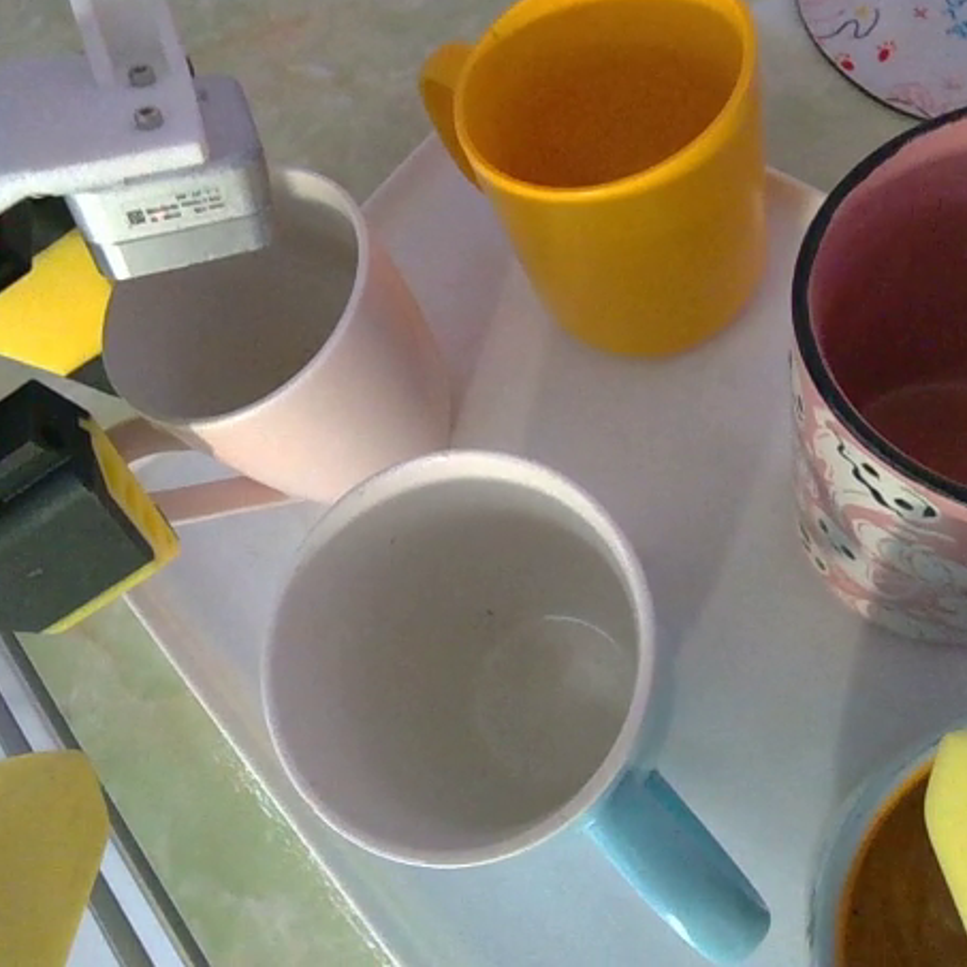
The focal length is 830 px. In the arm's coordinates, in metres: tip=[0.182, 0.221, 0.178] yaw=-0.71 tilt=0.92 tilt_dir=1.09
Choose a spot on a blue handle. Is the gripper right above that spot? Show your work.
Blue handle: at (682, 869)
Where the gripper would land: (627, 809)
Gap right in the image: about 0.008 m
Gap up in the image: about -0.011 m
Image right, in the arm's axes = (cos(yaw), sin(yaw)) = (cos(-0.71), sin(-0.71)) = (0.758, -0.652)
Image up, in the arm's axes = (-sin(yaw), cos(yaw)) = (0.652, 0.758)
Move = gap right * image right + gap up * image up = 0.008 * (0.758, -0.652) + (-0.011) * (0.652, 0.758) = (-0.001, -0.014) m
Goal = tip + move = (0.182, 0.221) + (-0.001, -0.014) = (0.181, 0.207) m
Distance to move = sqrt((-0.001)^2 + (-0.014)^2) = 0.014 m
Lined up (within 0.02 m)? 0.014 < 0.02, so yes
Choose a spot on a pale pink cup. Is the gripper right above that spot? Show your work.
Pale pink cup: at (312, 404)
Where the gripper would land: (627, 809)
Gap right in the image: about -0.071 m
Gap up in the image: about 0.096 m
Image right, in the arm's axes = (cos(yaw), sin(yaw)) = (cos(-0.71), sin(-0.71)) = (0.758, -0.652)
Image up, in the arm's axes = (-sin(yaw), cos(yaw)) = (0.652, 0.758)
Move = gap right * image right + gap up * image up = -0.071 * (0.758, -0.652) + 0.096 * (0.652, 0.758) = (0.009, 0.119) m
Goal = tip + move = (0.182, 0.221) + (0.009, 0.119) = (0.191, 0.340) m
Distance to move = sqrt(0.009^2 + 0.119^2) = 0.119 m
Lined up (within 0.02 m)? 0.119 >= 0.02, so no
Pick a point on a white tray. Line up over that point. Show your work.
White tray: at (515, 381)
Where the gripper would land: (627, 809)
Gap right in the image: about -0.045 m
Gap up in the image: about 0.150 m
Image right, in the arm's axes = (cos(yaw), sin(yaw)) = (cos(-0.71), sin(-0.71)) = (0.758, -0.652)
Image up, in the arm's axes = (-sin(yaw), cos(yaw)) = (0.652, 0.758)
Move = gap right * image right + gap up * image up = -0.045 * (0.758, -0.652) + 0.150 * (0.652, 0.758) = (0.064, 0.143) m
Goal = tip + move = (0.182, 0.221) + (0.064, 0.143) = (0.246, 0.364) m
Distance to move = sqrt(0.064^2 + 0.143^2) = 0.157 m
Lined up before the move (within 0.02 m)? 0.157 >= 0.02, so no
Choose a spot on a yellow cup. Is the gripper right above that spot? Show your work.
Yellow cup: at (609, 148)
Where the gripper would land: (627, 809)
Gap right in the image: about 0.003 m
Gap up in the image: about 0.216 m
Image right, in the arm's axes = (cos(yaw), sin(yaw)) = (cos(-0.71), sin(-0.71)) = (0.758, -0.652)
Image up, in the arm's axes = (-sin(yaw), cos(yaw)) = (0.652, 0.758)
Move = gap right * image right + gap up * image up = 0.003 * (0.758, -0.652) + 0.216 * (0.652, 0.758) = (0.143, 0.162) m
Goal = tip + move = (0.182, 0.221) + (0.143, 0.162) = (0.325, 0.383) m
Distance to move = sqrt(0.143^2 + 0.162^2) = 0.216 m
Lined up (within 0.02 m)? 0.216 >= 0.02, so no
